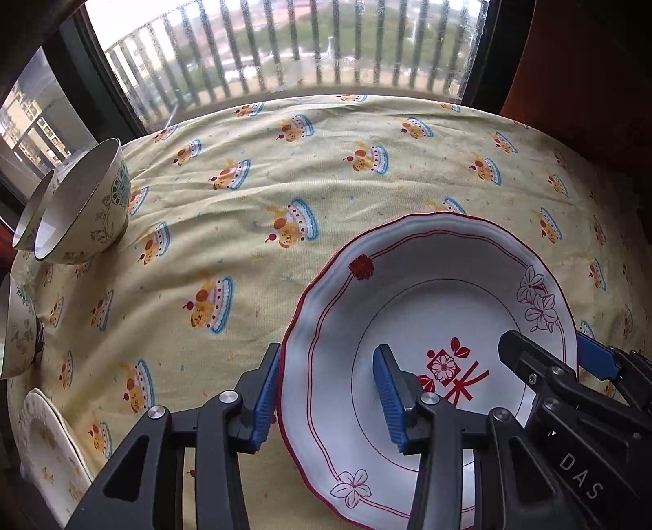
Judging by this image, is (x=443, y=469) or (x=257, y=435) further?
(x=257, y=435)

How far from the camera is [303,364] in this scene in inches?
4.19

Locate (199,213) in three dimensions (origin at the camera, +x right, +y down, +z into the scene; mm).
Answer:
(-102, -57, 175)

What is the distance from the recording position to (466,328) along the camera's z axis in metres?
0.129

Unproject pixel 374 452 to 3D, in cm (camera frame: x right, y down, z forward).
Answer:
(2.4, 8.6, 10.7)

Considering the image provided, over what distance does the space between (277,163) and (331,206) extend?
0.067 m

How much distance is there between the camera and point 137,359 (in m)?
0.137

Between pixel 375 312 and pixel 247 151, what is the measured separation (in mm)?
183

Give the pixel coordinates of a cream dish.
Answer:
(49, 440)

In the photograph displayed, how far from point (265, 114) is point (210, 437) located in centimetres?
28.2

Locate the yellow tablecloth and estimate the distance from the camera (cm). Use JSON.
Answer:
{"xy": [285, 171], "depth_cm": 18.5}

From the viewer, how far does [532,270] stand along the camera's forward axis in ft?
0.374

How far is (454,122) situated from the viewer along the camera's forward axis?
0.210 meters

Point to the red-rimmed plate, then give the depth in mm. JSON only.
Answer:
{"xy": [428, 261], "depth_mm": 129}

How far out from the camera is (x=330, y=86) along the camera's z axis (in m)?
1.435

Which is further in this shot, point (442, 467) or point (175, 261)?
point (175, 261)

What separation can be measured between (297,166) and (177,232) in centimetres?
11.1

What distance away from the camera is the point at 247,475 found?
11.2 cm

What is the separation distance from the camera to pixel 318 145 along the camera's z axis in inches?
7.69

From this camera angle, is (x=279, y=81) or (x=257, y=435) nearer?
(x=257, y=435)
